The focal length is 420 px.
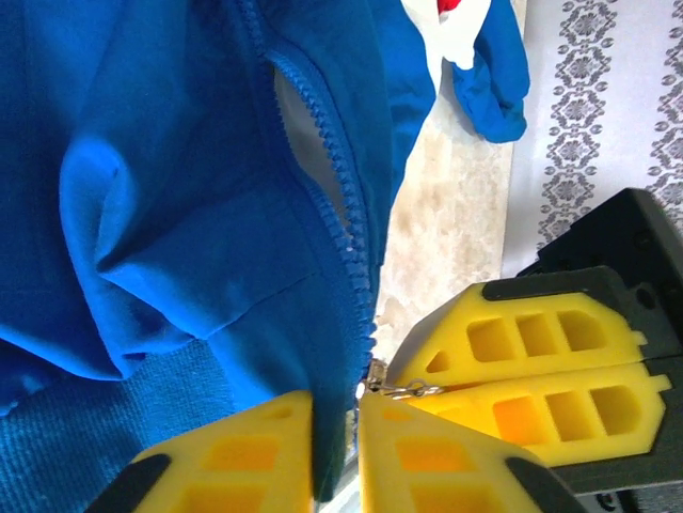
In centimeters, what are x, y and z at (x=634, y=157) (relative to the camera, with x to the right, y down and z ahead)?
(42.5, -14.5, 58.8)

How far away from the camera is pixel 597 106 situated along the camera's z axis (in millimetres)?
607

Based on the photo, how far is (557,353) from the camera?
0.341 feet

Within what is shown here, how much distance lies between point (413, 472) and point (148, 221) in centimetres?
9.4

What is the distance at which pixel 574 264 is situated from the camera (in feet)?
0.473

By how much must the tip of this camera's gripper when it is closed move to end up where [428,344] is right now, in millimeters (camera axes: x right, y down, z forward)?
(23, -13, 12)

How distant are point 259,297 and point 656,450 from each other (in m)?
0.100

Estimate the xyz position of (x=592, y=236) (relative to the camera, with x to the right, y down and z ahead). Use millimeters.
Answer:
(85, -8, 137)

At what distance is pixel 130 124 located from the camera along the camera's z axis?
11.6 centimetres

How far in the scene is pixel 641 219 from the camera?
0.122 metres

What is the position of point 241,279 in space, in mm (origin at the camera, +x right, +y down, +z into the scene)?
(-25, 5, 114)

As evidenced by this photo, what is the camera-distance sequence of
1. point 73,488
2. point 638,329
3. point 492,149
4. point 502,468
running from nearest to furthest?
1. point 502,468
2. point 638,329
3. point 73,488
4. point 492,149

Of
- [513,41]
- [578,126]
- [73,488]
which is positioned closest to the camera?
[73,488]

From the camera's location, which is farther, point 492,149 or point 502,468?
point 492,149

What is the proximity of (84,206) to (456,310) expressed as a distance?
0.105 m

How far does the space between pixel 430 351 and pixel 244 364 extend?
47mm

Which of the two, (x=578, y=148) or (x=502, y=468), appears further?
(x=578, y=148)

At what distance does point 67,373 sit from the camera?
0.438ft

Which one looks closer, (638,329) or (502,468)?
(502,468)

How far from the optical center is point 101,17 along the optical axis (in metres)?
0.128

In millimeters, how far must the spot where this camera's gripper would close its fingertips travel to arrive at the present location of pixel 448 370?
30

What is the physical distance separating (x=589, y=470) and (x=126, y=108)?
148mm

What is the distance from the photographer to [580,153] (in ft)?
2.053

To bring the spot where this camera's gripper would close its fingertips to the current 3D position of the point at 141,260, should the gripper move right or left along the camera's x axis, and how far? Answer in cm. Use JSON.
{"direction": "left", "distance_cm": 5.1}

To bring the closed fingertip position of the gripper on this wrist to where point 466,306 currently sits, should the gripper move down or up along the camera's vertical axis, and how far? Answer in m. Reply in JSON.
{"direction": "up", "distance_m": 0.022}

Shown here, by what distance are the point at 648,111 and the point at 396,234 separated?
473mm

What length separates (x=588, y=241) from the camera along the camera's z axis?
139 millimetres
